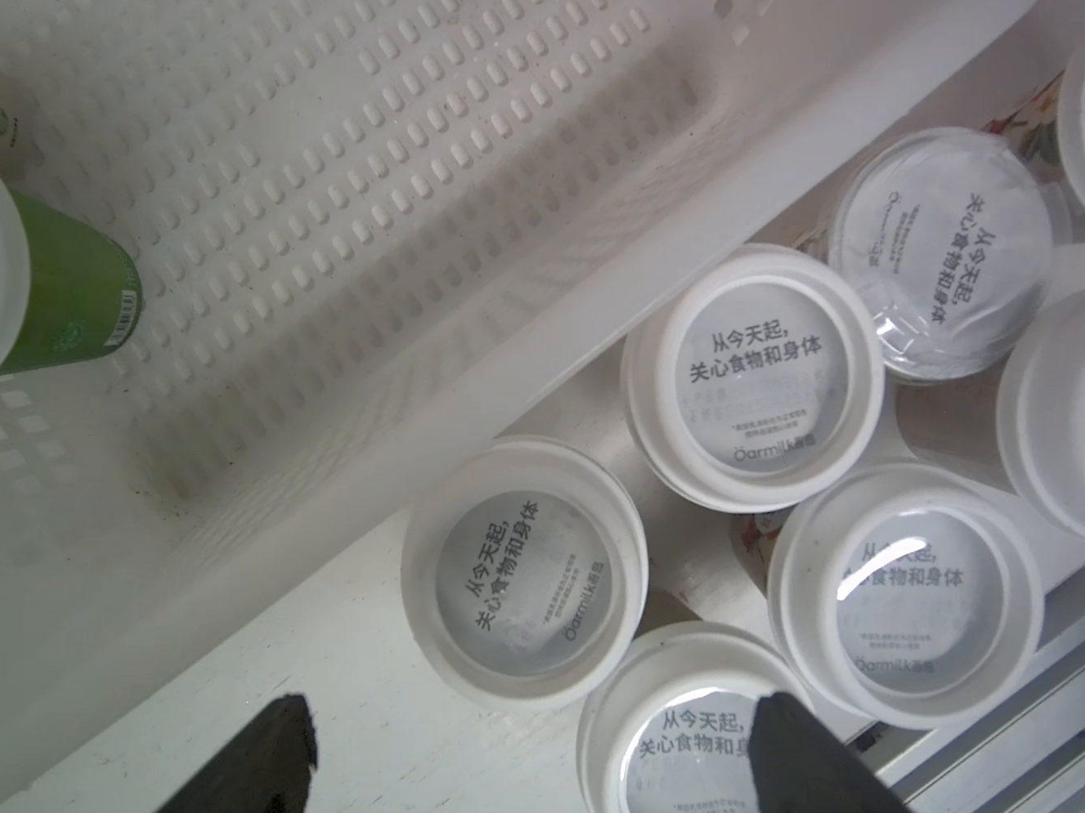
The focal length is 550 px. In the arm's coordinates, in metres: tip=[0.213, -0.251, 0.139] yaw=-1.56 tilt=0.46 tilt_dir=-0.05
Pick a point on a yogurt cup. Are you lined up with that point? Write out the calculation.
Yogurt cup: at (526, 557)
Where the gripper would land: (530, 591)
Offset right in the picture ≈ -0.001 m
Offset up in the picture ≈ 0.010 m
Picture right, in the arm's axes = (cos(yaw), sin(yaw)) = (cos(-1.56), sin(-1.56)) = (0.011, -1.000)
Picture up, in the arm's axes = (-sin(yaw), cos(yaw)) = (1.000, 0.011)
Move = offset right × picture right + offset up × picture up = -0.001 × (0.011, -1.000) + 0.010 × (1.000, 0.011) = (0.010, 0.001) m
New position = tip + move = (0.213, -0.251) + (0.010, 0.001) = (0.223, -0.250) m
Length of the move = √(0.010² + 0.001²) = 0.010 m
Lined up (within 0.02 m)? 0.010 < 0.02, so yes
